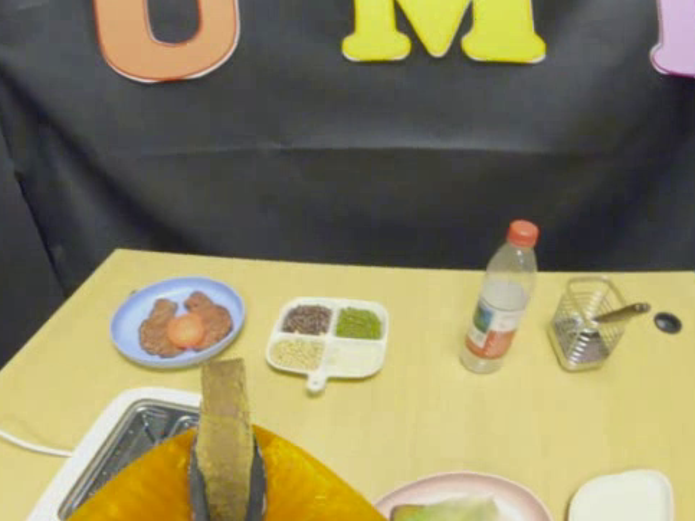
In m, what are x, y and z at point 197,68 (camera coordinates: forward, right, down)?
(0.739, -0.258, -0.399)

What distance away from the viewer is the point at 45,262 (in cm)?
92.6

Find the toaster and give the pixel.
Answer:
(128,449)

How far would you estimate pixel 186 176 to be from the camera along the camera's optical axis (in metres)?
0.858

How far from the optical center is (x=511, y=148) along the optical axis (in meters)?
0.810

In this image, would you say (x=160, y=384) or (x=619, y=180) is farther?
(x=619, y=180)

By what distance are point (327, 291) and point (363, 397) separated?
25.5cm

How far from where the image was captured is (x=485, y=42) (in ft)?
2.304

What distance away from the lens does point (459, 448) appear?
48.9 cm

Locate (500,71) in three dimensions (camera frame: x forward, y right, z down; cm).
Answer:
(73.1, 29.0, -37.1)

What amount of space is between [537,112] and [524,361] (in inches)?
19.58

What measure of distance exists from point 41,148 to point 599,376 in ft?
3.734

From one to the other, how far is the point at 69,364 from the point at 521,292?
0.612m

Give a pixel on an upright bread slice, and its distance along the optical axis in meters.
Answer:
[223, 432], 0.121 meters

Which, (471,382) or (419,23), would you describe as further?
(419,23)

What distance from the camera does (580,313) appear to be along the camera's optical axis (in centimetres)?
56.6

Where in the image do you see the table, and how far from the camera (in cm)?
(435, 418), 53.3 cm

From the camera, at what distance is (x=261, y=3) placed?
67.5cm

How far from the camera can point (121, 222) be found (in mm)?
920

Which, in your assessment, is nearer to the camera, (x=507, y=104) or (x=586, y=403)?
(x=586, y=403)
